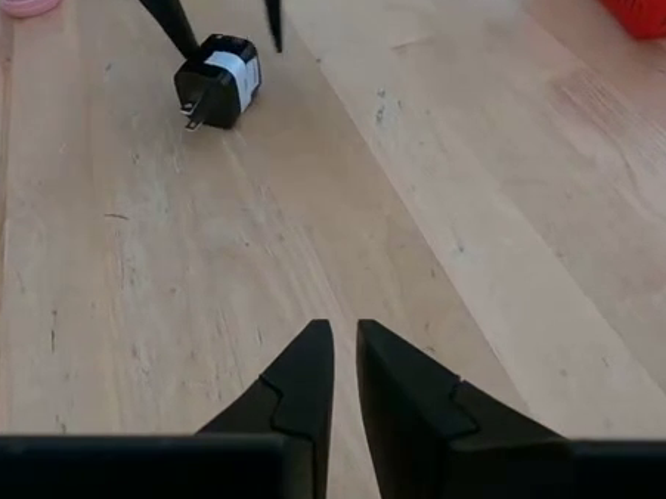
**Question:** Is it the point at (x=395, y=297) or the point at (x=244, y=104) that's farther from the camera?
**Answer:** point at (x=244, y=104)

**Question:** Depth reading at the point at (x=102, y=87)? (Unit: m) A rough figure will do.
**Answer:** 0.29

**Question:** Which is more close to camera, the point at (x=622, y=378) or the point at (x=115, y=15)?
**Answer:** point at (x=622, y=378)

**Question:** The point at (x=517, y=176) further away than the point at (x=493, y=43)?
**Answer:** No

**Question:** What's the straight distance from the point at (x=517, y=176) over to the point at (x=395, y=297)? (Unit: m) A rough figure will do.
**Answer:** 0.09

